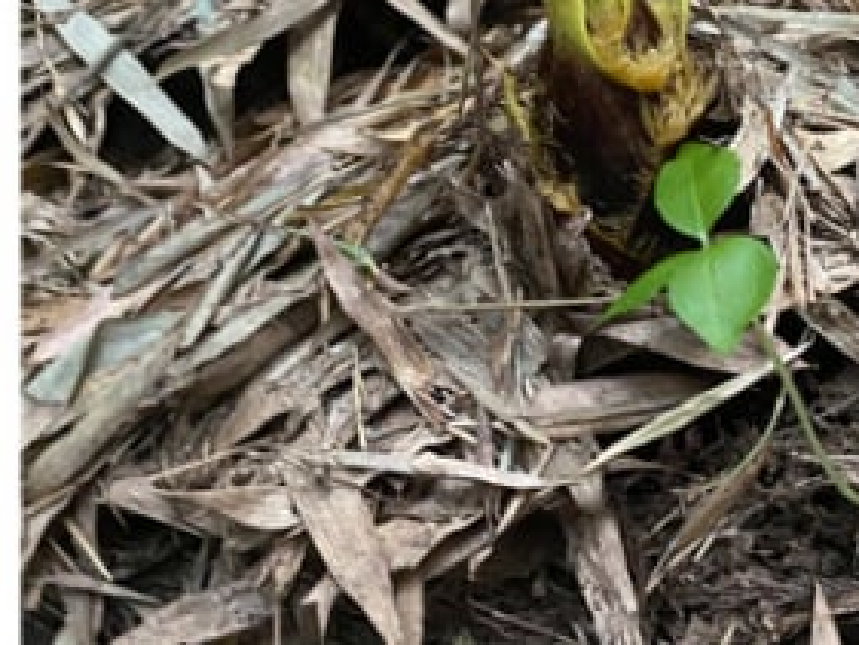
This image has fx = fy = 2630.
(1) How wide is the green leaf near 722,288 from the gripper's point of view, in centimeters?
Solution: About 3 cm across.
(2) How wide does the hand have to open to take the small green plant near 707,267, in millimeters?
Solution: Around 56 mm, I'd say.
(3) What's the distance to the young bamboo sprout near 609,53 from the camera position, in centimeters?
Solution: Around 88 cm.
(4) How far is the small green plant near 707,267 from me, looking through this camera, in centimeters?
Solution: It's about 85 cm away.
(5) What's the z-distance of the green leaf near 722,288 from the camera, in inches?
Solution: 33 in.
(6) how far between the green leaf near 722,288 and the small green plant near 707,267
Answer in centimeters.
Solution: 1 cm or so.
